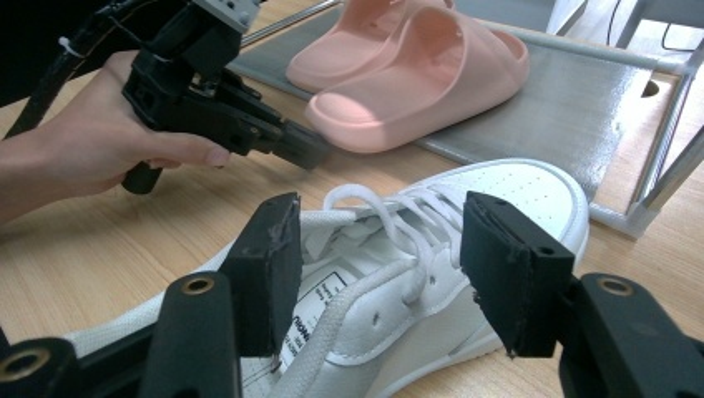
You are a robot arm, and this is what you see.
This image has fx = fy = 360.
What depth would a depth sensor at the camera report for the spot at pixel (x=633, y=110)? No need to be exact.
approximately 33 centimeters

So how far away from us is the spot at pixel (x=251, y=118) in this picture? No need to be exact.
approximately 25 centimeters

Report the point-to-point distance between the spot at pixel (x=337, y=239) and the spot at pixel (x=186, y=364). No need to be exact.
approximately 13 centimeters

Distance of the spot at pixel (x=354, y=334) relative to the spot at pixel (x=251, y=118)? No need to be exact.
approximately 18 centimeters

what is distance of the spot at pixel (x=186, y=364) to the camera
No need to be exact.
approximately 5 centimeters

